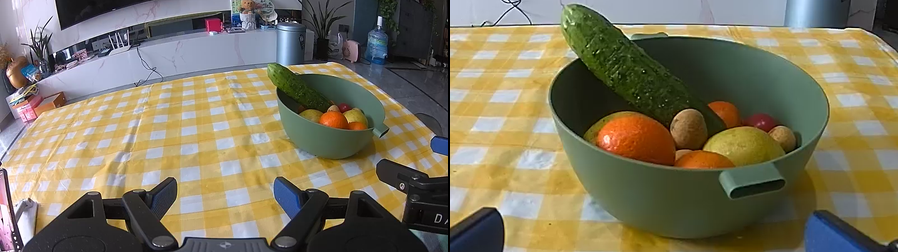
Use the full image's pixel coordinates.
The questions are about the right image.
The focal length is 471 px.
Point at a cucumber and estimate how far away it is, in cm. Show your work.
Position in the image: (630, 71)
Edge pixels: (621, 98), (653, 57)
Size in pixels = sqrt((653 - 621)^2 + (98 - 57)^2) = 52 px
Real size: about 3.9 cm
Depth = focal length * real size / size in pixels = 471 * 3.9 / 52 = 35.3 cm
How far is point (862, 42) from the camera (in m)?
0.636
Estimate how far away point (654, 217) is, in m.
0.280
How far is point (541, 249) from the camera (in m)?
0.297
